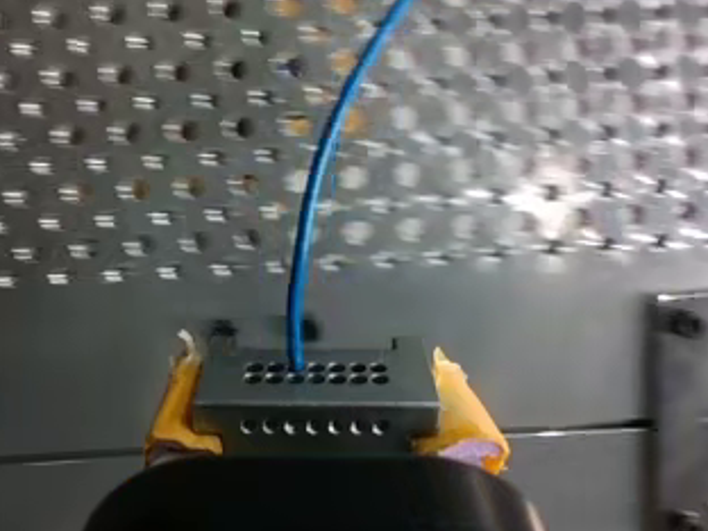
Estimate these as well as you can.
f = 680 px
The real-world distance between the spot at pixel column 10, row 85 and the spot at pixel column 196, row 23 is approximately 0.069 m.
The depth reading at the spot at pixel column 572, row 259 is 0.261 m.
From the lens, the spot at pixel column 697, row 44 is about 0.254 m away.
